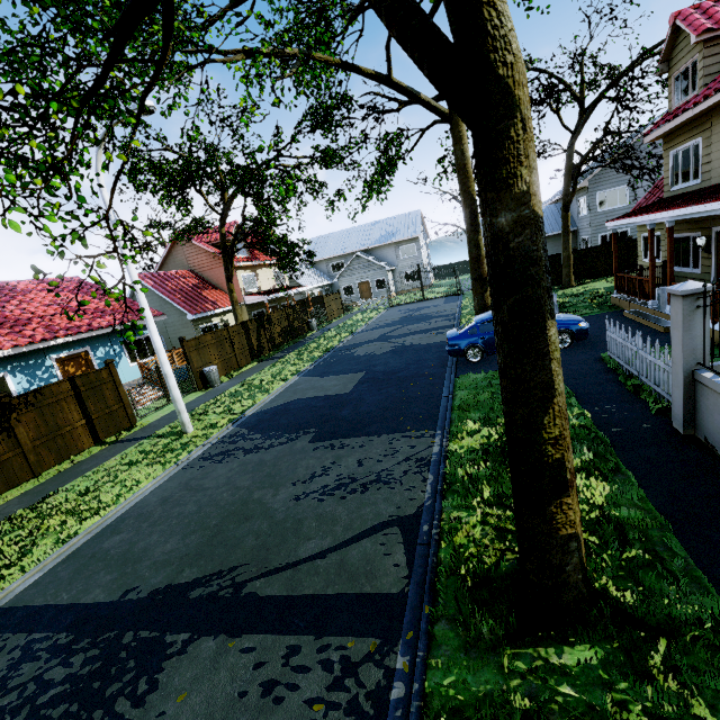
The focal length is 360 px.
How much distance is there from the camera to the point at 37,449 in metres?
10.7

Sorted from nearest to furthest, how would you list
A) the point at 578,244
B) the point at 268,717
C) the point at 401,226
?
the point at 268,717
the point at 578,244
the point at 401,226

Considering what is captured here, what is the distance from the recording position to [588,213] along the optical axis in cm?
2708

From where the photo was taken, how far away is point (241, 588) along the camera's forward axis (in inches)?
199

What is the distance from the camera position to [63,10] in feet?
17.8

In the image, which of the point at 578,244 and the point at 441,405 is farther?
the point at 578,244

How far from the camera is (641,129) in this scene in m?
25.7

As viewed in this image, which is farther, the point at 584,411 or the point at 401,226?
the point at 401,226

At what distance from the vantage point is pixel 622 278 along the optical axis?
14.7m

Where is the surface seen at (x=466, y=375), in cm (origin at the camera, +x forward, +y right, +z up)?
(1121, 331, -47)

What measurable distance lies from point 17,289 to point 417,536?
74.0ft

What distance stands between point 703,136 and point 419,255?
31579mm

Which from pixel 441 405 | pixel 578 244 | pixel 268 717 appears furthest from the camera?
pixel 578 244

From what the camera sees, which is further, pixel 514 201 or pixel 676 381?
pixel 676 381

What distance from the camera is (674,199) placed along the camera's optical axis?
1202cm

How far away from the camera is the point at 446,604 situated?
13.7 ft

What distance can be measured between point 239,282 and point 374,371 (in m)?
17.7

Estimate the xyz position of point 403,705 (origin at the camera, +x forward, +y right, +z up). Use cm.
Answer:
(333, 40, -320)

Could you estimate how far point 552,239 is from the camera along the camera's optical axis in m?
31.4

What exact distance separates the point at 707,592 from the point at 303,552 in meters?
4.75

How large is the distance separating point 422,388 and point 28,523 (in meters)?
10.3

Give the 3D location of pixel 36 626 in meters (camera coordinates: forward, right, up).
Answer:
(5.20, -4.67, -3.84)

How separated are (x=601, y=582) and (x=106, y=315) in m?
21.7
